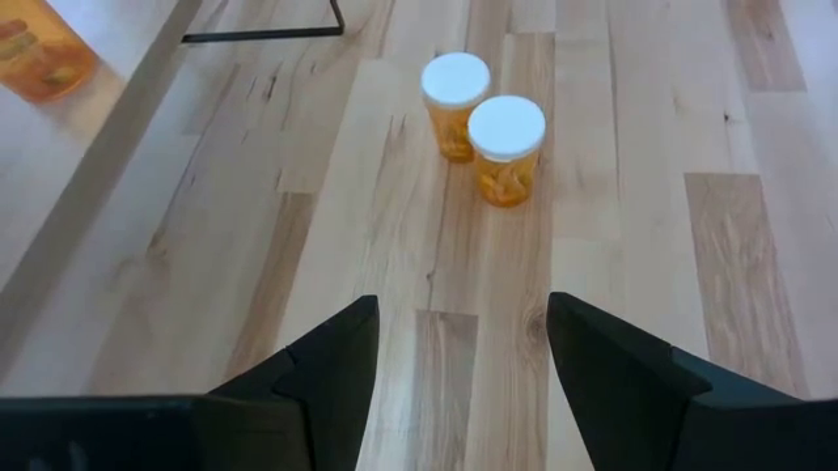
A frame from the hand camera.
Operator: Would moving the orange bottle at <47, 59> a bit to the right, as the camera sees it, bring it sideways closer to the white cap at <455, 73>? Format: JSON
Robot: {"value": "yes"}
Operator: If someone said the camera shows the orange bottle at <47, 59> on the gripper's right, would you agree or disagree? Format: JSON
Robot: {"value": "disagree"}
